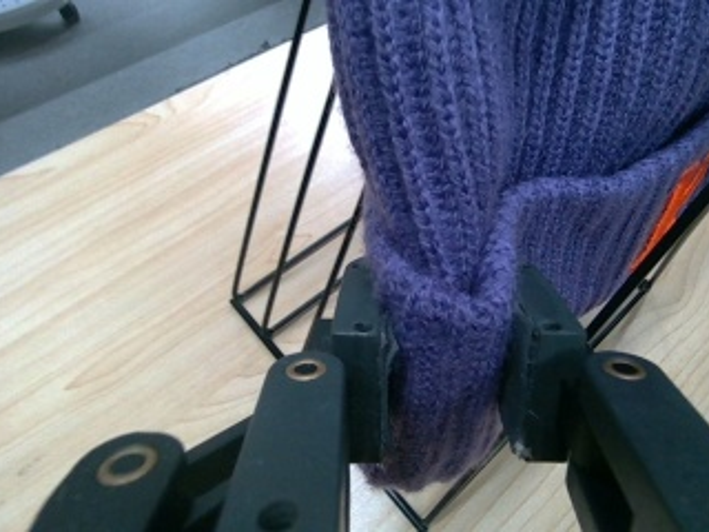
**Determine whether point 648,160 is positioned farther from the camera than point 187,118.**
nope

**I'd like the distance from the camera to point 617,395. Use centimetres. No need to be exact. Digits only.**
6

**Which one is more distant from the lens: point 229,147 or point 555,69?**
point 229,147

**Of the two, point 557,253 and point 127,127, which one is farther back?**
point 127,127

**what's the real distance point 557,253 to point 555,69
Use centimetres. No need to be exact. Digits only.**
4

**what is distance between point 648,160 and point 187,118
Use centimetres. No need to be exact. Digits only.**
36

